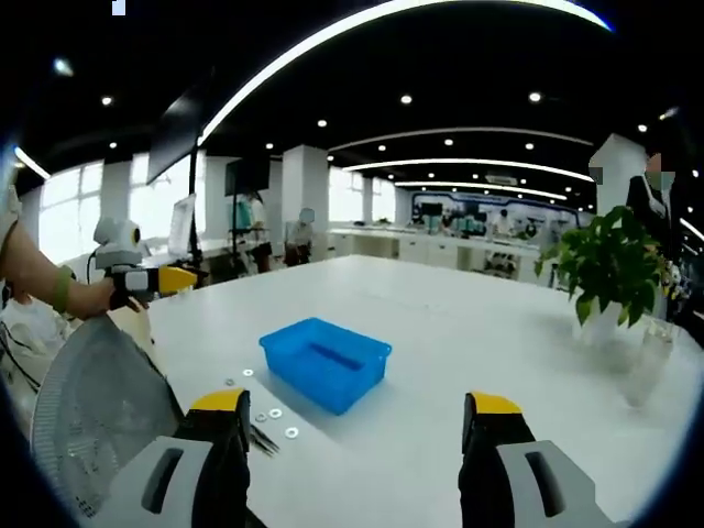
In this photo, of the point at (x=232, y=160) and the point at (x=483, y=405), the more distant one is the point at (x=232, y=160).
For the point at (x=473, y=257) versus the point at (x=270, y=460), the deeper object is the point at (x=473, y=257).
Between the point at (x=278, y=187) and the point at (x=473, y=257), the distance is 14 ft.
